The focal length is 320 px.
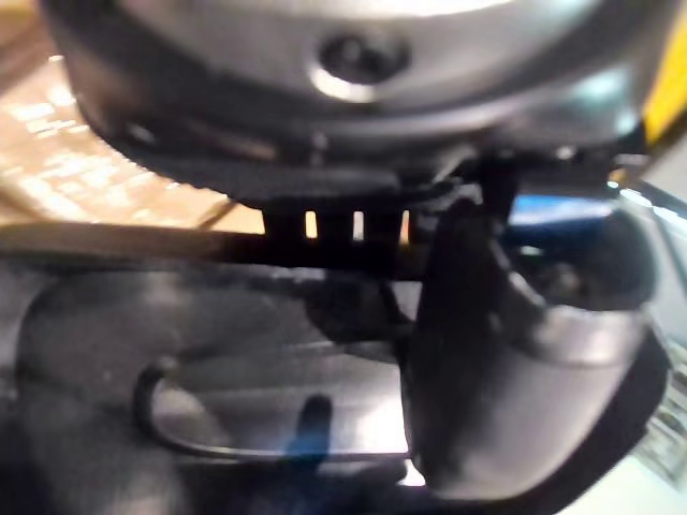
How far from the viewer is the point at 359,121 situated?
0.07 meters

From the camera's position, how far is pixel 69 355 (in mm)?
162

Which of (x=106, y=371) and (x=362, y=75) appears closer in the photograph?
(x=362, y=75)

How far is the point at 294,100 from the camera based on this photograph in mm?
62

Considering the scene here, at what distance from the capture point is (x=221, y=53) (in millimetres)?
61

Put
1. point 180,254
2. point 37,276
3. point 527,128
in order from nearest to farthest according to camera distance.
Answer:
point 527,128, point 180,254, point 37,276

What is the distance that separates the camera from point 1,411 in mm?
152

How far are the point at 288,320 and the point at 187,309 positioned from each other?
52 mm

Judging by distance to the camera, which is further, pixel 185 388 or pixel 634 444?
pixel 185 388

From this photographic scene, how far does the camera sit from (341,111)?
6.6 cm

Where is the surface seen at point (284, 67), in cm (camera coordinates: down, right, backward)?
(-4.0, -1.4, -6.2)

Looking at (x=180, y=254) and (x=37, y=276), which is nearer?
(x=180, y=254)

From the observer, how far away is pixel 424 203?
0.245 ft

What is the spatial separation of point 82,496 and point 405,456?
6.26 inches

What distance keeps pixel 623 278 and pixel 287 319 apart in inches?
5.64

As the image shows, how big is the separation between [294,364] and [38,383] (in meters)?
0.13

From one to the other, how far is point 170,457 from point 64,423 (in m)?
0.06

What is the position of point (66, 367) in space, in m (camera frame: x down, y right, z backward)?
(0.047, -0.148, -0.162)

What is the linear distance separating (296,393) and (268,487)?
0.04 meters

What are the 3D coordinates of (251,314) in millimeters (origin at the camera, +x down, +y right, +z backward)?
(20, -54, -164)

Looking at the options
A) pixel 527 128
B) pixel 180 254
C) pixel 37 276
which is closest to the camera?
pixel 527 128

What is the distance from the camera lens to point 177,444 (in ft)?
0.52

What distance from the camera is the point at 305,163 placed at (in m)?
0.07
